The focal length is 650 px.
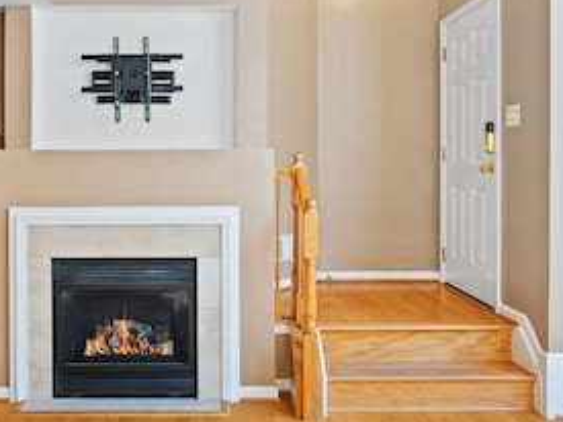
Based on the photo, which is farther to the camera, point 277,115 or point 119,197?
point 277,115

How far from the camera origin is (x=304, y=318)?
3.59 metres

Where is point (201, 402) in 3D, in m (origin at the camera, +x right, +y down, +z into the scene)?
(-0.45, 1.05, 3.63)

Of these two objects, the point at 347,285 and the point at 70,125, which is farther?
the point at 347,285

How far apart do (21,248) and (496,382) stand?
268cm

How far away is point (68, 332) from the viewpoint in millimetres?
3668

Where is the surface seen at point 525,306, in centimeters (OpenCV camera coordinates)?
(133, 51, 379)

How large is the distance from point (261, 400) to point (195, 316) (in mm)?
593

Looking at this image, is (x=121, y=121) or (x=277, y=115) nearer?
(x=121, y=121)

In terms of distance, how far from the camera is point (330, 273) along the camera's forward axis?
5.11 metres

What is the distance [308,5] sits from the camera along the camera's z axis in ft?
15.8

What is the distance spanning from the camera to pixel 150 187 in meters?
3.63

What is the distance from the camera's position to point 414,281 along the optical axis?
5088mm

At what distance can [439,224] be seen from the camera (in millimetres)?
5083

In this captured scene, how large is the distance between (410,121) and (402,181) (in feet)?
1.52

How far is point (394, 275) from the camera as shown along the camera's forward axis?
5134mm

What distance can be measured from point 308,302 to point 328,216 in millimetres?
1591

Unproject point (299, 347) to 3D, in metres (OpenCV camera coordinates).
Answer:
(0.08, 0.72, 3.55)

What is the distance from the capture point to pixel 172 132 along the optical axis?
3.77m

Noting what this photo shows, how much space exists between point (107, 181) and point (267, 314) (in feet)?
3.90

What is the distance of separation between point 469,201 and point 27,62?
9.88ft
